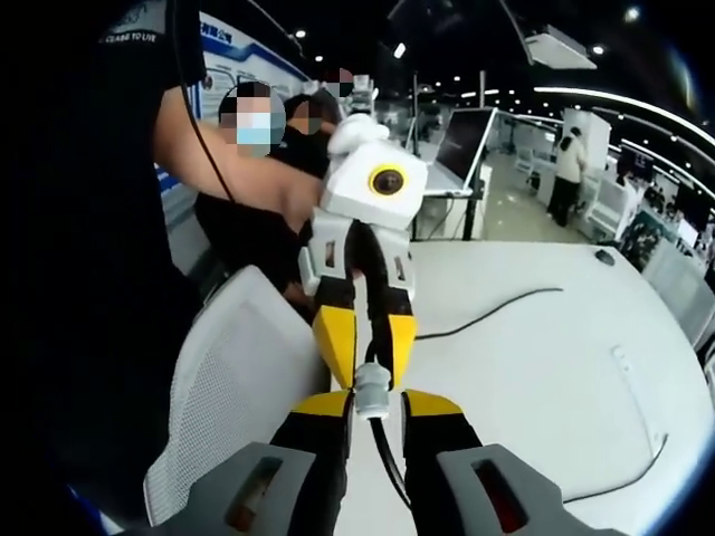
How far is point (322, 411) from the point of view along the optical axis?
0.265 feet

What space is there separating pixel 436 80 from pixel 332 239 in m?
5.224

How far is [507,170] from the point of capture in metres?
3.757

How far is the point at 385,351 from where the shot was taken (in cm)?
14.8

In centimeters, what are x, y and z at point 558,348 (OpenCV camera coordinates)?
(35.7, 13.5, 32.4)

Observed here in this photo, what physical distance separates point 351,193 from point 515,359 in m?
0.363

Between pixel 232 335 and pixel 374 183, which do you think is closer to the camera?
pixel 374 183

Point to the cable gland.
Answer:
(373, 394)

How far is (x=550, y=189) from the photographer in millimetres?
2821

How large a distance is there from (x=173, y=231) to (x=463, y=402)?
5.193 ft

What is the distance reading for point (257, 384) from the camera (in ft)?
0.879

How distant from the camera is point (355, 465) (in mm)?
221

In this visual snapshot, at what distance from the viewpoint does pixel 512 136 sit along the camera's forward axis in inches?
145.00

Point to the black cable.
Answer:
[388,458]

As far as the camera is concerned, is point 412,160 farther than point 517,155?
No

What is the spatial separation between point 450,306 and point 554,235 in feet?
9.467

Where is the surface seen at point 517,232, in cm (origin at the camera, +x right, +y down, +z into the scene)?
(169.7, -50.6, 226.4)

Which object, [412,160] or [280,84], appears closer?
[412,160]

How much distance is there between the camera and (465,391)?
0.966 ft
